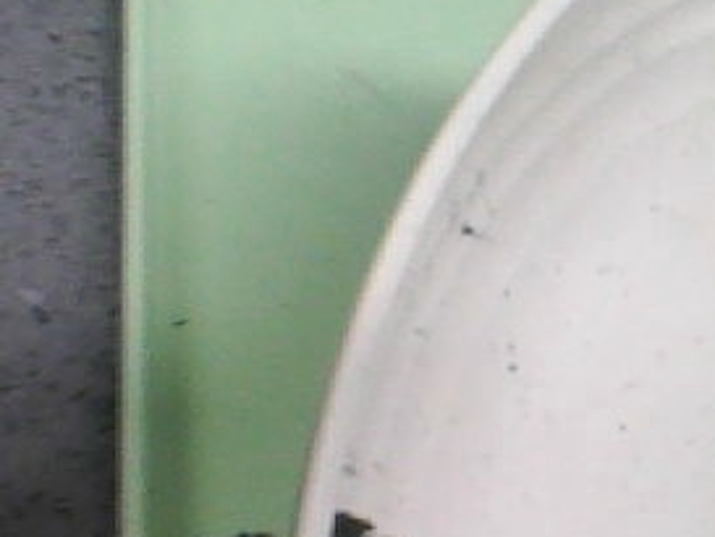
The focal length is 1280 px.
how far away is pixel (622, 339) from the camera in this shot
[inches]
6.5 in
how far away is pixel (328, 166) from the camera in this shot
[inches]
11.2 in
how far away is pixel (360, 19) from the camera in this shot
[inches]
12.0 in
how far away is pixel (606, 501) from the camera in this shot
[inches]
6.4 in
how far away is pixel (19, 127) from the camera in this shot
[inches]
10.0 in
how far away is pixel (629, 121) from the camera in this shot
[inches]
6.6 in
